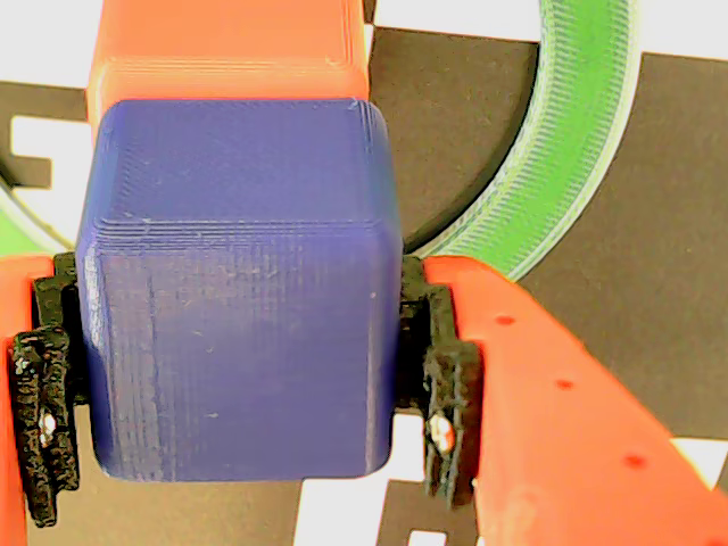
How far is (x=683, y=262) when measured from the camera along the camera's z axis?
0.113m

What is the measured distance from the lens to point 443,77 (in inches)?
4.02

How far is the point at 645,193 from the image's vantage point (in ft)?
0.355

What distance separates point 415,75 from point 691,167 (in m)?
0.042

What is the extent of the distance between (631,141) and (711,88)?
0.013 meters

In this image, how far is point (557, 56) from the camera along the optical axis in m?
0.100

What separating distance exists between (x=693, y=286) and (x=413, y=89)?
0.054 metres

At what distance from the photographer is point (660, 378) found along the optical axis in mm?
123

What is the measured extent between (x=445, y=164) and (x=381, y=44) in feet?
0.063

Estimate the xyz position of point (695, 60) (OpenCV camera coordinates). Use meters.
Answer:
(0.042, -0.029, 0.100)

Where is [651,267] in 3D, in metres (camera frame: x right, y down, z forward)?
(0.040, 0.000, 0.114)

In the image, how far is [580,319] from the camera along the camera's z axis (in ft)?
0.383

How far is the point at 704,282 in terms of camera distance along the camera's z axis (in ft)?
0.378

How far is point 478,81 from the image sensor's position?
0.103 meters
